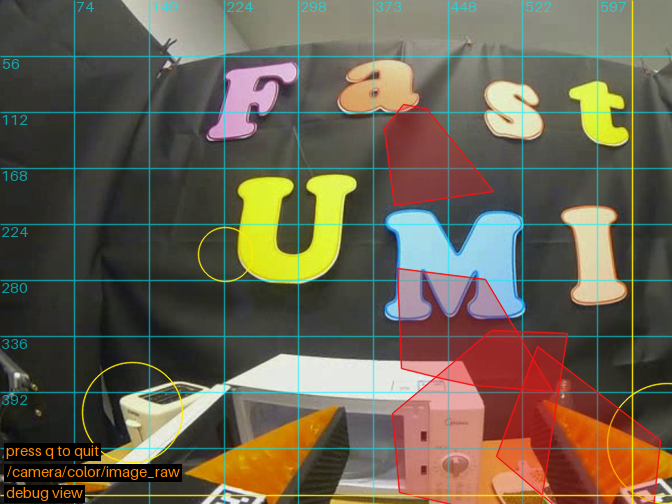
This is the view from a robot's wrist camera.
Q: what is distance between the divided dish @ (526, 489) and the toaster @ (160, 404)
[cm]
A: Best guess: 67.3 cm.
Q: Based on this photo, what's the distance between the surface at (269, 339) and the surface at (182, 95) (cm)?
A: roughly 99.3 cm
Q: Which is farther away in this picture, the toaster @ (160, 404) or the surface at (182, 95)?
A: The surface at (182, 95) is deeper.
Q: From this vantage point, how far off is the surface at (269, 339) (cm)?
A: Maybe 89.1 cm.
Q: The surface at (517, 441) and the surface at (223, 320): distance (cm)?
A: About 80.0 cm, straight-line.
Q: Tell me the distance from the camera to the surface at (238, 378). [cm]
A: Its depth is about 58.7 cm.
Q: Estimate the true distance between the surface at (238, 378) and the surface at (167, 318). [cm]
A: It's about 51.0 cm.
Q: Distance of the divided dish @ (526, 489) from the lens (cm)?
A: I'd say 43.2 cm.
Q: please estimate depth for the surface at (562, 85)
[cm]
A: Estimated at 86.3 cm.
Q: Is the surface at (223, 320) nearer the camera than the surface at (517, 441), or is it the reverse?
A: The surface at (517, 441).
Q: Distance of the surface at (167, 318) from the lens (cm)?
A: Estimated at 97.8 cm.
